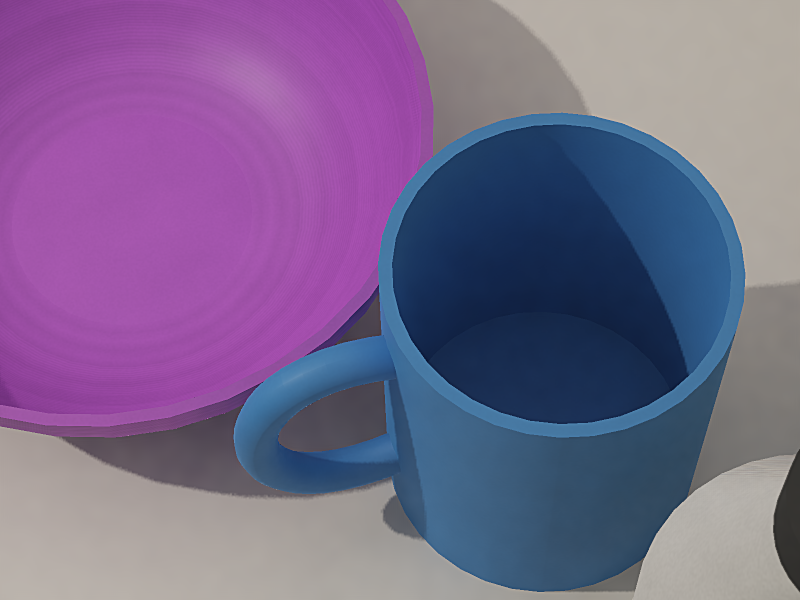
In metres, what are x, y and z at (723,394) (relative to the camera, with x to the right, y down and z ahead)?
(0.083, 0.024, 0.526)

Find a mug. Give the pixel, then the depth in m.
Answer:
(538,327), 0.531 m

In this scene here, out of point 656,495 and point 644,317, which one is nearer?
point 656,495

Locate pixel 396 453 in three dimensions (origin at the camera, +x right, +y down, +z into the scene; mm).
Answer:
(-1, 36, 489)

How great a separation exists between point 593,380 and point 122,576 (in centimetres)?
12.8

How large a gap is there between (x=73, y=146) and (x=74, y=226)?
2.5 cm

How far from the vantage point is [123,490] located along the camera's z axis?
517 millimetres

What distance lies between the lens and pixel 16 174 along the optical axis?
55.4 cm

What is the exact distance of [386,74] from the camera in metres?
0.53

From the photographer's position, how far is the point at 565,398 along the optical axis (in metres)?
0.52

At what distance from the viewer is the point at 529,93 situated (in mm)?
569

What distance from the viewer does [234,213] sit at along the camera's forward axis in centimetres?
54.8

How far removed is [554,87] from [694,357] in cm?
11.1

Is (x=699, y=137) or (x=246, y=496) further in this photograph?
(x=699, y=137)

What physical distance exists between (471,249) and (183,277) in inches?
3.44

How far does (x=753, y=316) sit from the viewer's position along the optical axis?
0.54 meters

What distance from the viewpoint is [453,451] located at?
0.44 metres

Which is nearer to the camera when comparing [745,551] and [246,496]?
[745,551]
